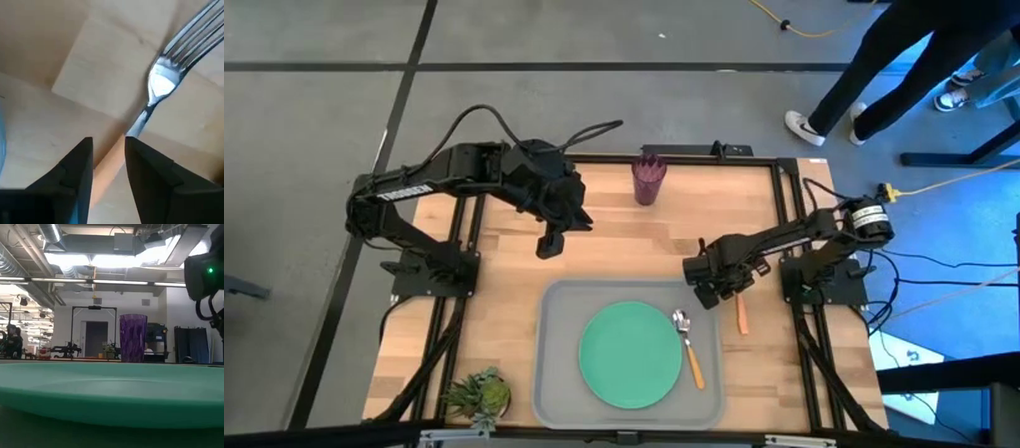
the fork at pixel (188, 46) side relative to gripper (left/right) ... Right
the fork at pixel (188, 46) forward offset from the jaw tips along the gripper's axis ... 31 mm
